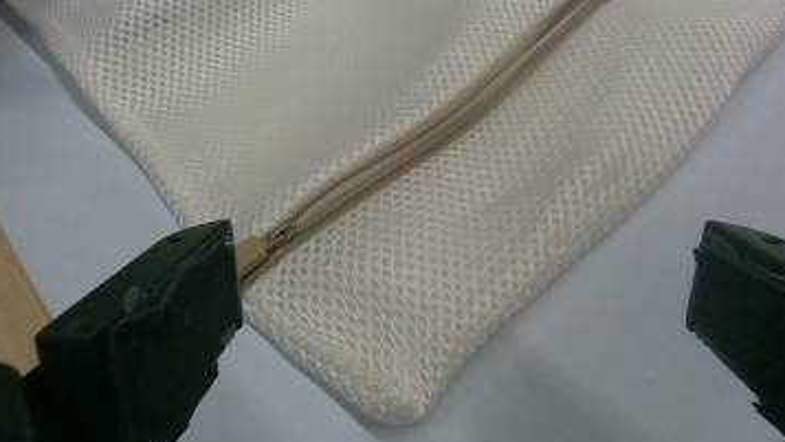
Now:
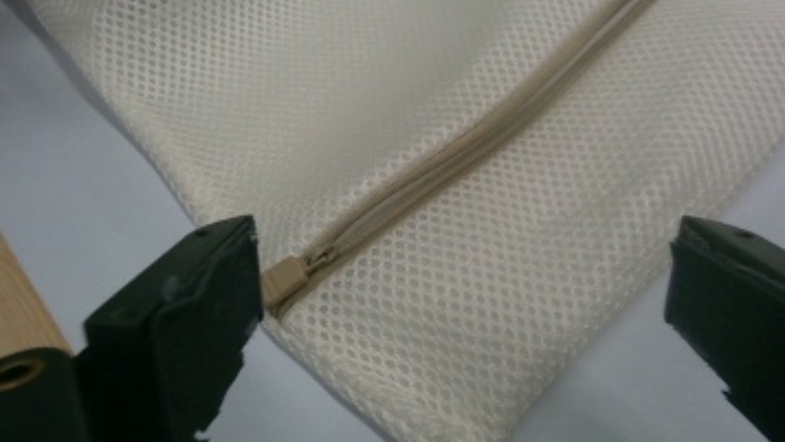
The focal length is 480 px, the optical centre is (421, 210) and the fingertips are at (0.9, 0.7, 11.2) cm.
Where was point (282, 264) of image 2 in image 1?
[245, 243]
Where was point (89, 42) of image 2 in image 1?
[88, 63]
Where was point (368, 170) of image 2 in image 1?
[327, 161]
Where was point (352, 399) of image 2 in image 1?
[304, 360]
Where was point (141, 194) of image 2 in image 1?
[129, 193]
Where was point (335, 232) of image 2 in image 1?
[294, 214]
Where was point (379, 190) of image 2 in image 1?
[335, 177]
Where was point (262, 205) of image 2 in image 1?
[234, 197]
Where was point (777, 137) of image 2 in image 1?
[704, 121]
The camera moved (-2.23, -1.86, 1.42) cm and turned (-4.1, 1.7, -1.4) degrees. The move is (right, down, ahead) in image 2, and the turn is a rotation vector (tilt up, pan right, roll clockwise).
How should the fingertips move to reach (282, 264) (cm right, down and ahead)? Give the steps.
Same point in image 1: (245, 243)
Lens distortion: small
Corrected for the turn = (245, 243) rotated by (4.1, -1.7, 1.4) degrees = (229, 204)
Shift in y = 204 - 264 = -60 px
Pixels from centre = 204 - 210 = -6 px
Depth = (focal length × move down - pixels from centre × move ahead) / shift = (480 × (-1.86) - (-6) × 1.42) / (-60) = (-892.8 - (-8.52)) / (-60) = -884.28 / (-60) = 14.7 cm
Right of the camera = (x - centre x) × depth / focal length = (282 - 421) × 14.7 / 480 = -4.3 cm
Down from the camera = (y - centre y) × depth / focal length = (264 - 210) × 14.7 / 480 = 1.7 cm
Offset = (right, down, depth) - fingertips = (-4.3, 1.7, 14.7) - (0.9, 0.7, 11.2) = (-5.2, 1.0, 3.5) cm
Between the fingers? no
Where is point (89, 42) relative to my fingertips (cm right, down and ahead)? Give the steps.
Same point in image 1: (88, 63)
Lens distortion: small
Corrected for the turn = (88, 63) rotated by (4.1, -1.7, 1.4) degrees = (62, 12)
Shift in y = 12 - 42 = -30 px
Pixels from centre = 12 - 210 = -198 px
Depth = (focal length × move down - pixels from centre × move ahead) / shift = (480 × (-1.86) - (-198) × 1.42) / (-30) = (-892.8 - (-281.16)) / (-30) = -611.64 / (-30) = 20.4 cm
Right of the camera ≈ -14.3 cm
Down from the camera ≈ -7.2 cm
Offset = (right, down, depth) - fingertips = (-14.3, -7.2, 20.4) - (0.9, 0.7, 11.2) = (-15.2, -7.9, 9.2) cm
Between the fingers? no
